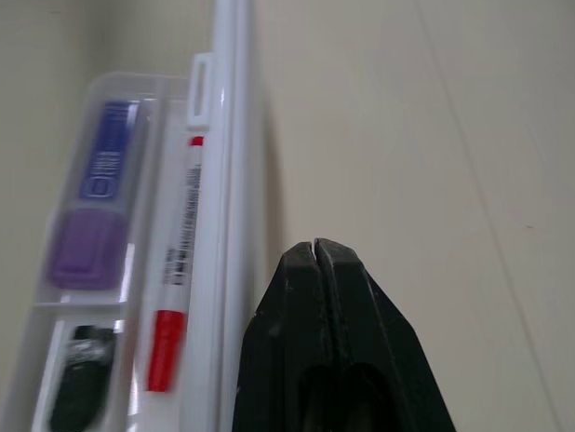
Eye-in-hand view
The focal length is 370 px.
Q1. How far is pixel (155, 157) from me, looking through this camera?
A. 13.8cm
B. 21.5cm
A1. B.

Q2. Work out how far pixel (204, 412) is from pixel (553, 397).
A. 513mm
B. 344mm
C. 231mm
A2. C.

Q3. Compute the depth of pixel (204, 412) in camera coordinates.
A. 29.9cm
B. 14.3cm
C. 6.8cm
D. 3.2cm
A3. C.

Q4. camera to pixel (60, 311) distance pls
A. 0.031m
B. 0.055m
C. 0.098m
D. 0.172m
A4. D.

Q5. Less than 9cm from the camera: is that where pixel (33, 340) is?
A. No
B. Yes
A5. A.

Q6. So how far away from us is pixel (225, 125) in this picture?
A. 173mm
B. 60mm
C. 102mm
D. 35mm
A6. C.

